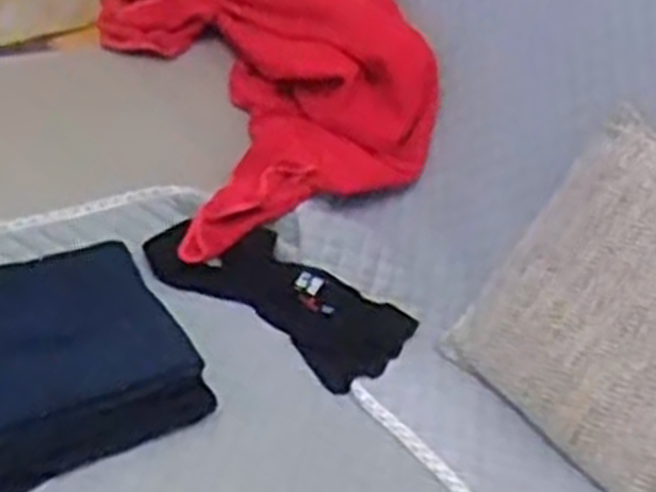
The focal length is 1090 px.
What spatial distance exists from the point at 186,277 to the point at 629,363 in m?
0.480

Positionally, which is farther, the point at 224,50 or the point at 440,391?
the point at 224,50

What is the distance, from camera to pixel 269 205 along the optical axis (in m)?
1.222

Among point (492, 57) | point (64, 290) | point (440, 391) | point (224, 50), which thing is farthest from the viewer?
point (224, 50)

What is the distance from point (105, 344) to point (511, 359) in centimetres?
39.9

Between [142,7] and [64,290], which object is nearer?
[64,290]

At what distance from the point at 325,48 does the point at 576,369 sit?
0.511 metres

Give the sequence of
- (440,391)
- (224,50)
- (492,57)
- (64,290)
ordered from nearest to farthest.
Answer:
(64,290)
(440,391)
(492,57)
(224,50)

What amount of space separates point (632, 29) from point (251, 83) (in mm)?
471

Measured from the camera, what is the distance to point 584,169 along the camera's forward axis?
3.687ft

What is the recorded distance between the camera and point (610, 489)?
3.377 ft

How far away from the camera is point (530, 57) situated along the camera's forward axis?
1243 millimetres

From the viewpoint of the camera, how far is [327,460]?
40.06 inches

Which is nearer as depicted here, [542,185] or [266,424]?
[266,424]

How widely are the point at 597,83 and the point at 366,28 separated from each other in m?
0.304

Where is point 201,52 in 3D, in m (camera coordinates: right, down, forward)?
(-0.164, -0.248, 1.420)

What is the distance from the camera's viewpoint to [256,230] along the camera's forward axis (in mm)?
1230

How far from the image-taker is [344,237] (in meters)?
1.282

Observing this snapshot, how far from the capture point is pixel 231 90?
4.630 feet

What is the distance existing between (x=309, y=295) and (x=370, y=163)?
206 millimetres

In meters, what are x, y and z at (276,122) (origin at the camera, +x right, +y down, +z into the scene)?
(-0.063, -0.150, 1.341)

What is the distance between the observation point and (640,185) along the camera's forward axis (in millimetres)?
1086

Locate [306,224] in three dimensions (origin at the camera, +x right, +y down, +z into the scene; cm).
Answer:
(-2.5, -2.5, 126.9)
